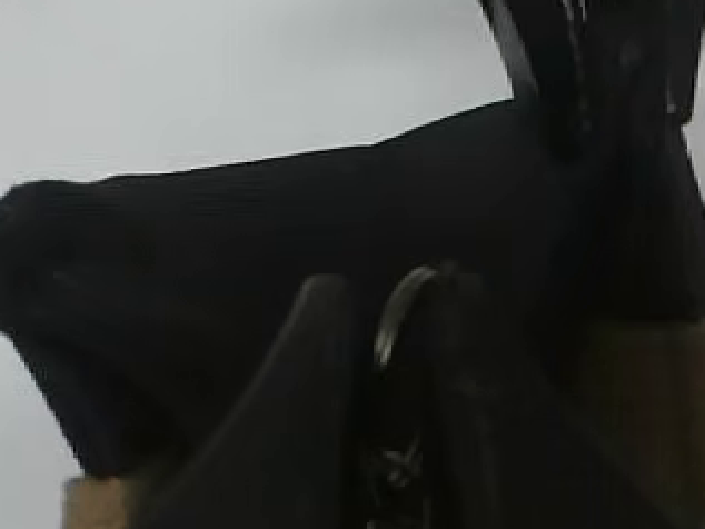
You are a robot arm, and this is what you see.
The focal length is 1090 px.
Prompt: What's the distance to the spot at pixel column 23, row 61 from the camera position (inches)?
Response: 13.7 inches

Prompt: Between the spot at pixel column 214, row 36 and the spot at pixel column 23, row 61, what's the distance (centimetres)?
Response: 6.0 centimetres

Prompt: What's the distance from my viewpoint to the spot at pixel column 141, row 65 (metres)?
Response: 0.345 metres

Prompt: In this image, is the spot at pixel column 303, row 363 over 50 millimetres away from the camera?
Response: Yes

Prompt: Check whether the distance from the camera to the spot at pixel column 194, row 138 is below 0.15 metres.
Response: No

